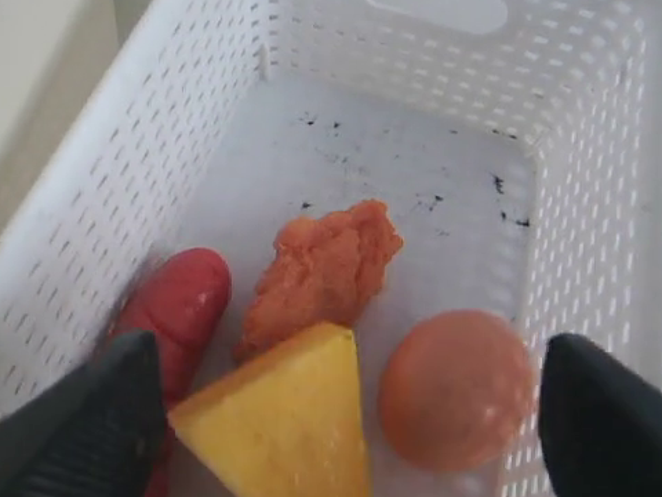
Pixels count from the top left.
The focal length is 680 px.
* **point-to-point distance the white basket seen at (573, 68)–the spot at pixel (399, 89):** 2.7 inches
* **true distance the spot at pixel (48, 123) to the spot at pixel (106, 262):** 1.7 inches
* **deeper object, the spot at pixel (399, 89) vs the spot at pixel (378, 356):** the spot at pixel (399, 89)
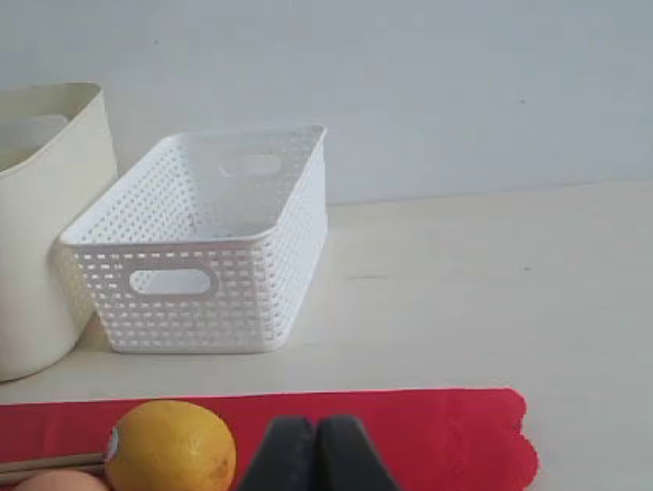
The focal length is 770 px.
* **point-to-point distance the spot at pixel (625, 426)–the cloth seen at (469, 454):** 3.4 inches
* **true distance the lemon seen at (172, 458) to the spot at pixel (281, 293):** 6.5 inches
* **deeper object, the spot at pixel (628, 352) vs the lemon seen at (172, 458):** the spot at pixel (628, 352)
